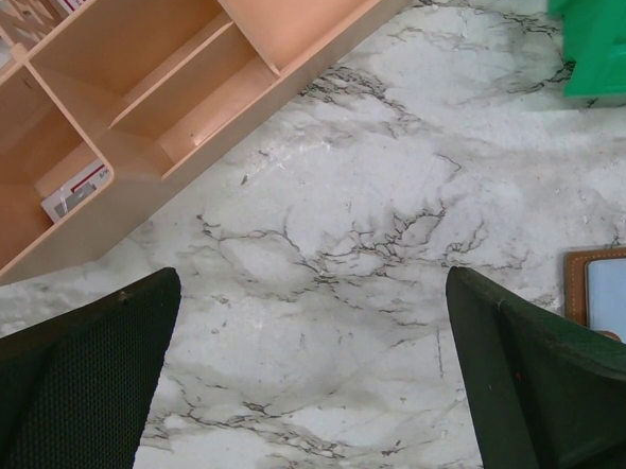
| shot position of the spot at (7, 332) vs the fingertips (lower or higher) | lower |
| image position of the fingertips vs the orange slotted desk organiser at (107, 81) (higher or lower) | lower |
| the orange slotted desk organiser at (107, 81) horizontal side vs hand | left |
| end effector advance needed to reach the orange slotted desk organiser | 5.1 inches |
